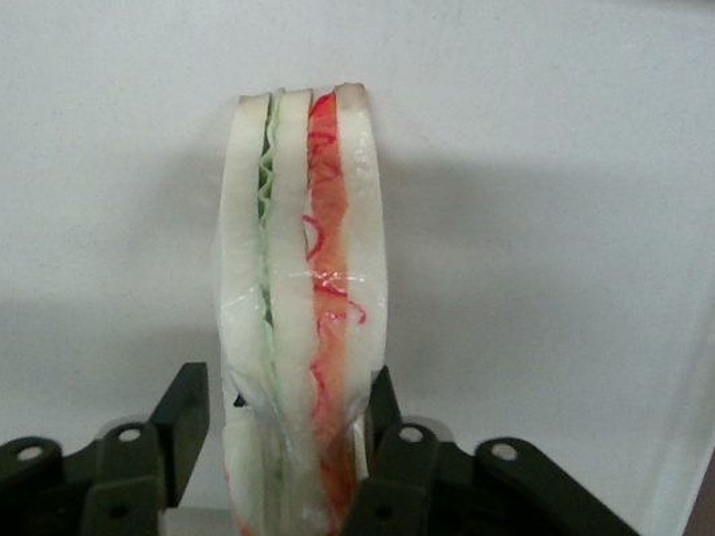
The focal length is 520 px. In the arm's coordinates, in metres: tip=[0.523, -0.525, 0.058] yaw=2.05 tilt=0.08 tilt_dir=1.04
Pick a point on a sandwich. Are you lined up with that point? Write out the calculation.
Sandwich: pixel (303, 337)
Spot straight below the gripper: (287, 387)
Error right in the picture ≈ 0.005 m
Error up in the picture ≈ 0.027 m
Picture right, in the arm's axes = (cos(yaw), sin(yaw)) = (cos(2.05), sin(2.05)) = (-0.461, 0.887)
Picture up, in the arm's axes = (-sin(yaw), cos(yaw)) = (-0.887, -0.461)
Move = error right * picture right + error up * picture up = 0.005 * (-0.461, 0.887) + 0.027 * (-0.887, -0.461) = (-0.026, -0.008) m
Goal = tip + move = (0.523, -0.525) + (-0.026, -0.008) = (0.497, -0.533) m
Length of the move = sqrt((-0.026)^2 + (-0.008)^2) = 0.027 m
Lined up (within 0.02 m)? 0.027 >= 0.02, so no
